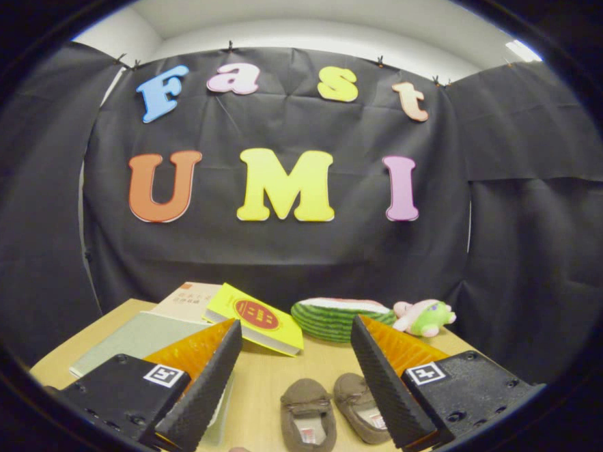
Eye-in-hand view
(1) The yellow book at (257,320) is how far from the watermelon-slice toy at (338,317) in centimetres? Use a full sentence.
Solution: Measured point to point, the watermelon-slice toy at (338,317) and the yellow book at (257,320) are 20.8 cm apart.
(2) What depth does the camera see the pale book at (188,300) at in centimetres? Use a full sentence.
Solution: The pale book at (188,300) lies at roughly 52.7 cm from the camera.
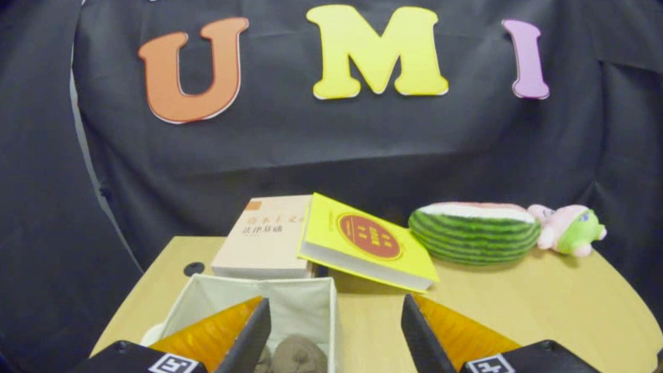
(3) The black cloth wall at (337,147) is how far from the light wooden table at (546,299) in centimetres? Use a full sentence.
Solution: Measured point to point, the light wooden table at (546,299) and the black cloth wall at (337,147) are 64.8 cm apart.
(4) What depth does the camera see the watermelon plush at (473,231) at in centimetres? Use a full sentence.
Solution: The watermelon plush at (473,231) lies at roughly 46.6 cm from the camera.
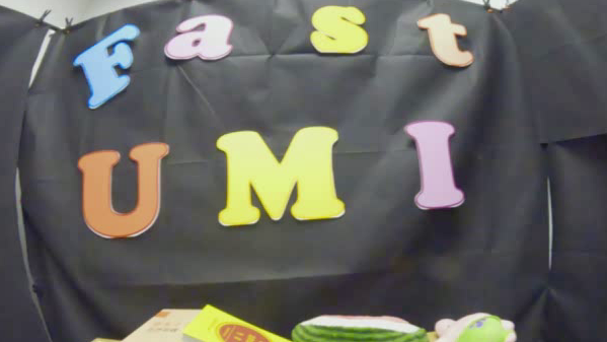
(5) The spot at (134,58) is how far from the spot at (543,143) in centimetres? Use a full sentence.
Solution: Measured point to point, the spot at (543,143) and the spot at (134,58) are 153.9 cm apart.
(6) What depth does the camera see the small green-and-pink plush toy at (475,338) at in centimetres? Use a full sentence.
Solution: The small green-and-pink plush toy at (475,338) lies at roughly 52.8 cm from the camera.
